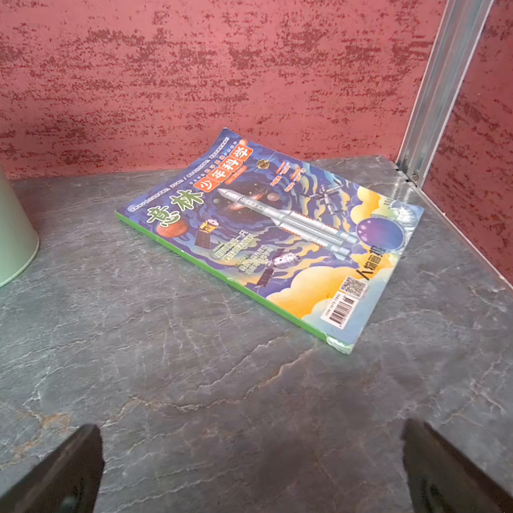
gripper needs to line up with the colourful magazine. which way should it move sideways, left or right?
right
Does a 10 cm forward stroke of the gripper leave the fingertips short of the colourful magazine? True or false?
true
